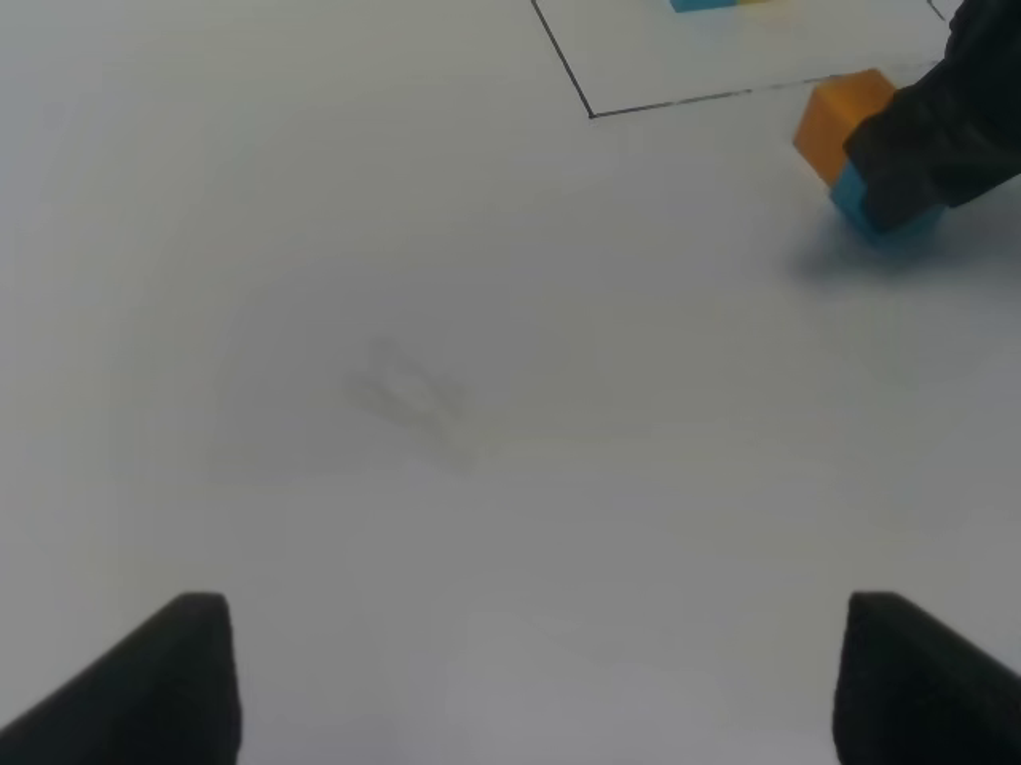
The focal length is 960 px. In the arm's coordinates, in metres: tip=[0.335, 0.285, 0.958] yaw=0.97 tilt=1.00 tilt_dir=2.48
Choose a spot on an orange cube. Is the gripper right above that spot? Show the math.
Orange cube: pixel (841, 102)
Spot straight below the gripper: below the picture
Offset right in the picture ≈ 0.175 m
Offset up in the picture ≈ 0.339 m
Picture right, in the arm's axes = (cos(yaw), sin(yaw)) = (cos(0.97), sin(0.97)) = (0.565, 0.825)
Picture up, in the arm's axes = (-sin(yaw), cos(yaw)) = (-0.825, 0.565)
Move = offset right × picture right + offset up × picture up = 0.175 × (0.565, 0.825) + 0.339 × (-0.825, 0.565) = (-0.181, 0.336) m
Goal = tip + move = (0.335, 0.285) + (-0.181, 0.336) = (0.154, 0.621) m
Length of the move = √((-0.181)² + 0.336²) = 0.382 m
Lined up (within 0.02 m)? 0.382 ≥ 0.02, so no
